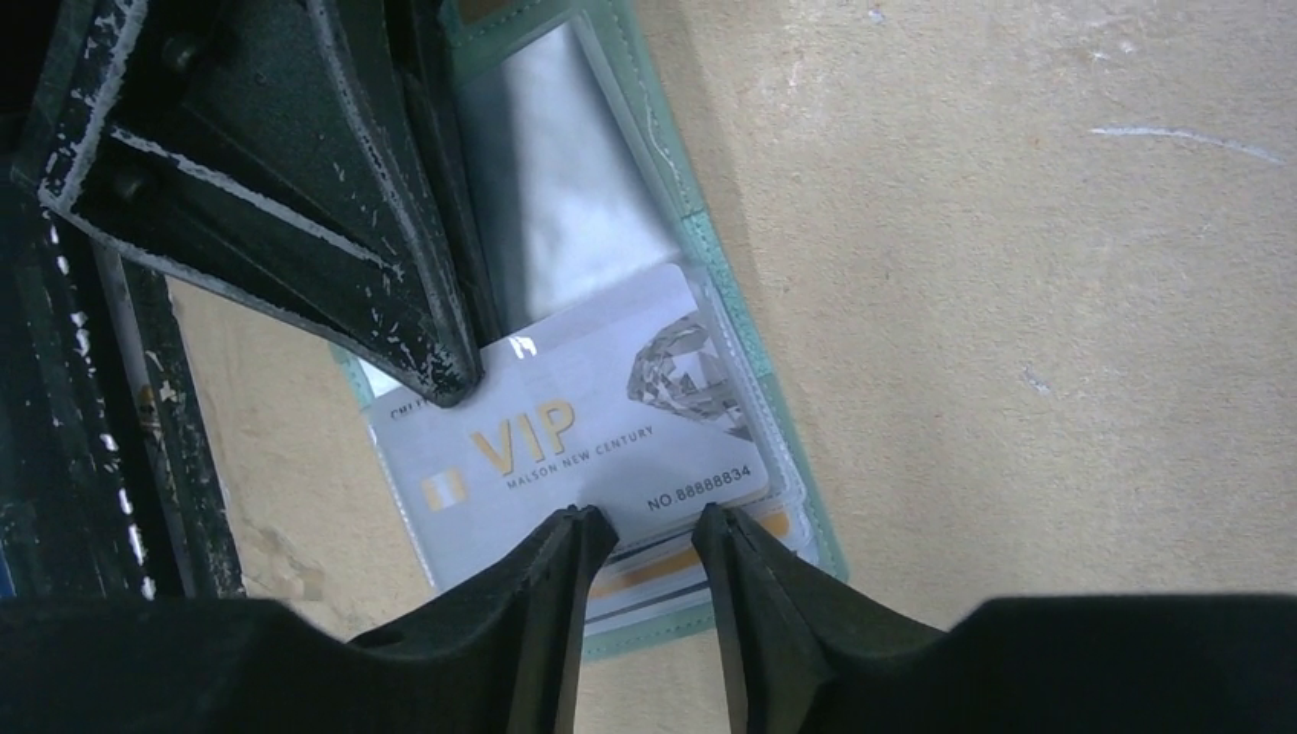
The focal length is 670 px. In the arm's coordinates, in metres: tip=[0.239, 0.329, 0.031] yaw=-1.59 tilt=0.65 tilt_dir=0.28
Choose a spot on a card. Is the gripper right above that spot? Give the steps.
Card: at (601, 421)
Where the gripper would land: (661, 519)
Offset right in the picture ~ -0.014 m
Offset up in the picture ~ 0.023 m
Picture right, in the arm's axes = (cos(yaw), sin(yaw)) = (cos(-1.59), sin(-1.59)) = (-0.019, -1.000)
Picture up, in the arm's axes = (-sin(yaw), cos(yaw)) = (1.000, -0.019)
Move = offset right * picture right + offset up * picture up = -0.014 * (-0.019, -1.000) + 0.023 * (1.000, -0.019) = (0.023, 0.014) m
Target = tip + move = (0.239, 0.329) + (0.023, 0.014) = (0.262, 0.343) m
Distance to move = sqrt(0.023**2 + 0.014**2) = 0.027 m
Lined up (within 0.02 m)? 0.027 >= 0.02, so no
